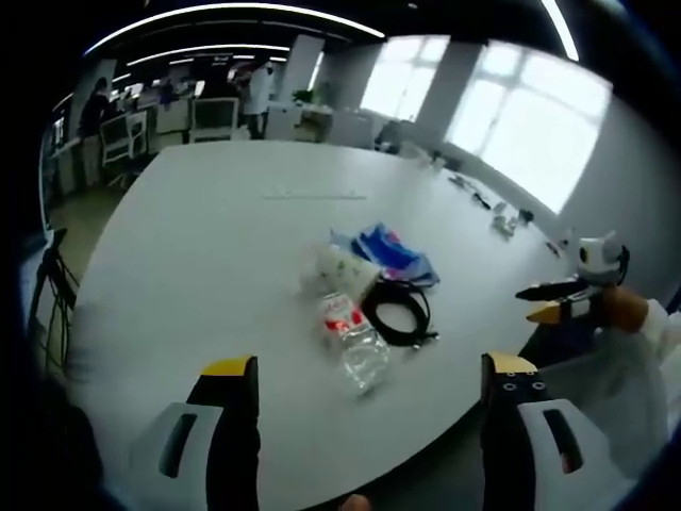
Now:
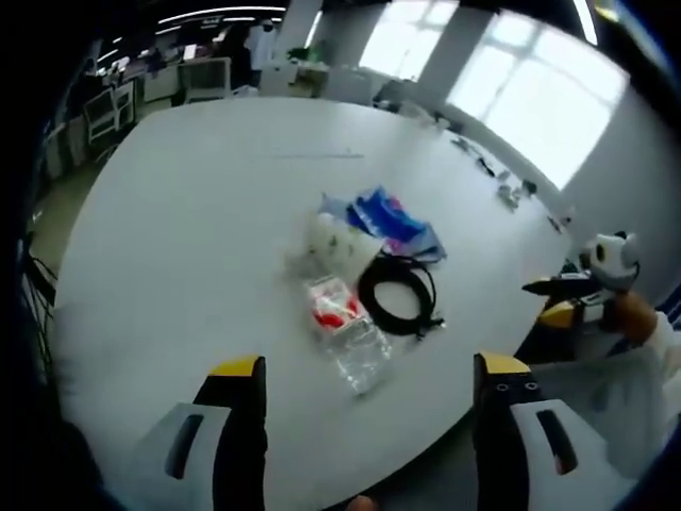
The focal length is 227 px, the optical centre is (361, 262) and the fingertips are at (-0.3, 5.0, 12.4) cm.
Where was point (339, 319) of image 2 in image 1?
[346, 325]
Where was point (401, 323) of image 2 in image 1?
[400, 335]
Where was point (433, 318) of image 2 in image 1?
[428, 332]
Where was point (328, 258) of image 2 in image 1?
[337, 279]
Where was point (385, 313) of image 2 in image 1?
[386, 327]
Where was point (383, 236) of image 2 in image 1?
[383, 266]
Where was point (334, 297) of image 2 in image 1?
[342, 308]
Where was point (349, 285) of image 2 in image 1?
[354, 301]
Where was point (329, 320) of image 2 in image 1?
[338, 326]
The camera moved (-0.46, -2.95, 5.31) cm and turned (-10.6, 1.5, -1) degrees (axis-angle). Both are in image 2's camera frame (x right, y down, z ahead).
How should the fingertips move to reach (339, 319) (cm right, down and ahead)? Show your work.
Match in image 1: (346, 325)
Lens distortion: small
Without the rotation = (346, 325) rotated by (10.6, -1.5, 1) degrees = (340, 281)
Disparity in y = 281 - 319 = -38 px
Pixels from centre = 281 - 262 = 19 px
Depth = (focal length * move down - pixels from centre * move ahead) / disparity = (227 * (-2.95) - 19 * 5.31) / (-38) = (-669.65 - 100.89) / (-38) = -770.54 / (-38) = 20.3 cm
Right of the camera ≈ -2.1 cm
Down from the camera ≈ 5.2 cm
From the fingertips = (right, down, depth) - fingertips = (-2.1, 5.2, 20.3) - (-0.3, 5.0, 12.4) = (-1.8, 0.2, 7.9) cm
Between the fingers? no
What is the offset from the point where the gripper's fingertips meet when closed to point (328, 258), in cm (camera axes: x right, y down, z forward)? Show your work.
Match in image 1: (337, 279)
Lens distortion: small
Without the rotation = (337, 279) rotated by (10.6, -1.5, 1) degrees = (331, 236)
Disparity in y = 236 - 258 = -22 px
Pixels from centre = 236 - 262 = -26 px
Depth = (focal length * move down - pixels from centre * move ahead) / disparity = (227 * (-2.95) - (-26) * 5.31) / (-22) = (-669.65 - (-138.06)) / (-22) = -531.59 / (-22) = 24.2 cm
Right of the camera = (x - centre x) * depth / focal length = (328 - 361) * 24.2 / 227 = -3.5 cm
Down from the camera = (y - centre y) * depth / focal length = (258 - 262) * 24.2 / 227 = -0.4 cm
From the fingertips = (right, down, depth) - fingertips = (-3.5, -0.4, 24.2) - (-0.3, 5.0, 12.4) = (-3.2, -5.4, 11.8) cm
Between the fingers? no
